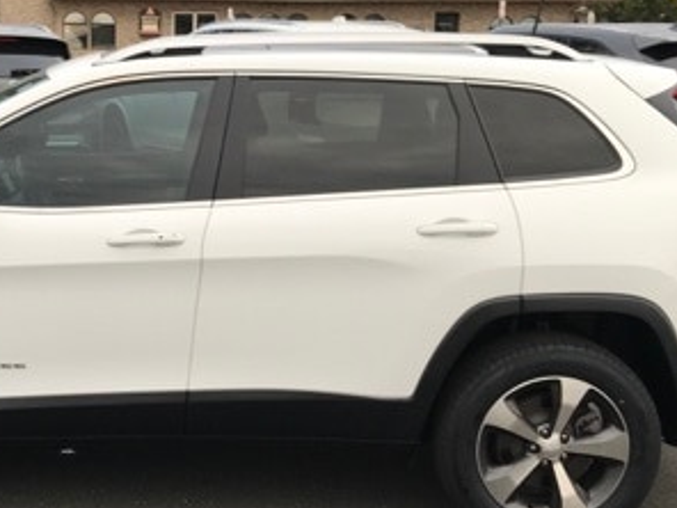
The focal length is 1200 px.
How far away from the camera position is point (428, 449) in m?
4.61

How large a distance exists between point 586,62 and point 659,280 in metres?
0.81

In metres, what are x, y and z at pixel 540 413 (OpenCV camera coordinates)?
(0.67, 0.53, 4.16)

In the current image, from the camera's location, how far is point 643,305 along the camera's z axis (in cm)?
408

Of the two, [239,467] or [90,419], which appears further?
[239,467]

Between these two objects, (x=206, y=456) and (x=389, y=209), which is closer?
(x=389, y=209)

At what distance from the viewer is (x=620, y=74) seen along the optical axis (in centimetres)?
432

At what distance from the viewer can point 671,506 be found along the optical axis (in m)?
4.68

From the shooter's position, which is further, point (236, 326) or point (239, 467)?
point (239, 467)

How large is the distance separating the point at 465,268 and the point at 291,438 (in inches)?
32.0

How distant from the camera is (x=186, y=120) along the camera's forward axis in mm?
4081

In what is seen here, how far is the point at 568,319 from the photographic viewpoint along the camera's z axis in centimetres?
424

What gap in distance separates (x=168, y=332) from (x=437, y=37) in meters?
1.62

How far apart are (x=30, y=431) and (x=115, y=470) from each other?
768 millimetres

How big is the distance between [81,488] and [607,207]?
2133 millimetres

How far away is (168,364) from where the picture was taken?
3.95 meters

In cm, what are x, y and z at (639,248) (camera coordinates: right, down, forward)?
(97, -2, 408)

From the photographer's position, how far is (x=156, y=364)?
395 centimetres

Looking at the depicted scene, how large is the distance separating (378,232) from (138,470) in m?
1.46

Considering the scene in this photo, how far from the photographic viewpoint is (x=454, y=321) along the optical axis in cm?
403

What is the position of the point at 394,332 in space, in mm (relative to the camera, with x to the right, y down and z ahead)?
(180, 259, 4017)
